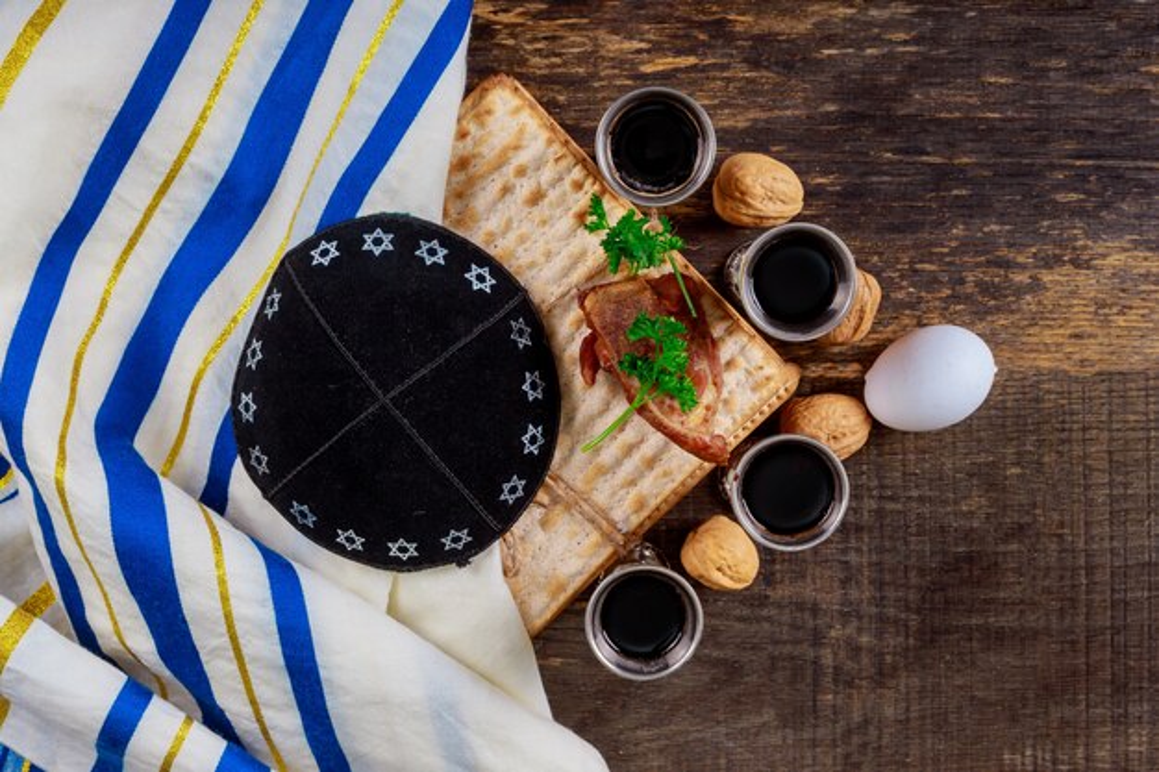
Q: In three-dimensional space, how far apart are the walnut shell at (756, 191) and the glass of red wine at (643, 619) (centimeters)? Roughly is fine.
A: 21 cm
Q: What distance is the white egg from the camera at (centimeters)? Roughly is fine.
A: 79 cm
Q: Between the black kippah at (397, 393) and the point at (537, 115), what's the distance (centimeters)? Roughly is fine.
A: 16 cm
Q: Please report the distance between the lens and the black kippah. (Unit: centimeters) Roughly is fine.
A: 73 cm
Q: Compute the depth of the square matzah cracker in camera coordinates. (Unit: centimeters) Roughly is fine.
A: 81 cm
Q: dist the square matzah cracker at (560, 260) to the point at (1115, 321) (centimeters)? Roughly is fine.
A: 27 cm
Q: Looking at this photo, what's the depth of the glass of red wine at (643, 619) (centimeters)? Roughly is fine.
A: 82 cm
Q: Is the gap between the camera and the green parsley sprig at (654, 369) smaller than 200 cm? Reply YES or NO.
A: YES
